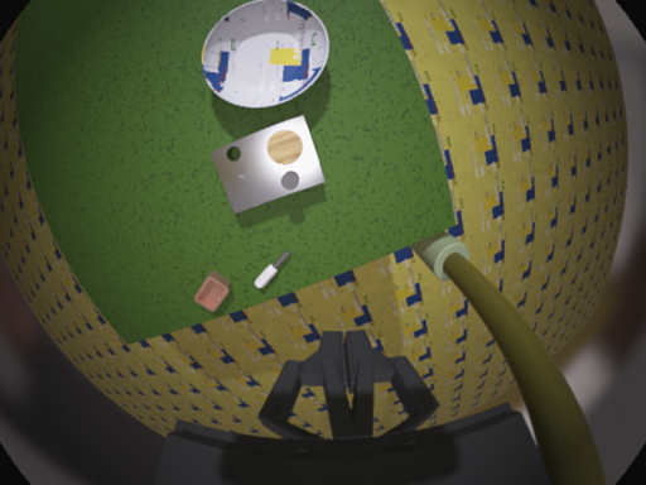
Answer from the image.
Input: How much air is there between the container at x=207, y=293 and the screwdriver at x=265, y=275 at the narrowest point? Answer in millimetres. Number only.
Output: 53
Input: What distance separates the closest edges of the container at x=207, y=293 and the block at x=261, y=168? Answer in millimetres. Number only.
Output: 138
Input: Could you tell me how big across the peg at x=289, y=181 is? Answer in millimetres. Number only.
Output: 26
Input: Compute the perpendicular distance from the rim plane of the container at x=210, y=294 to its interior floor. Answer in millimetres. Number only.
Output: 15
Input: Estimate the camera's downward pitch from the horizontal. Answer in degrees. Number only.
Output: 66
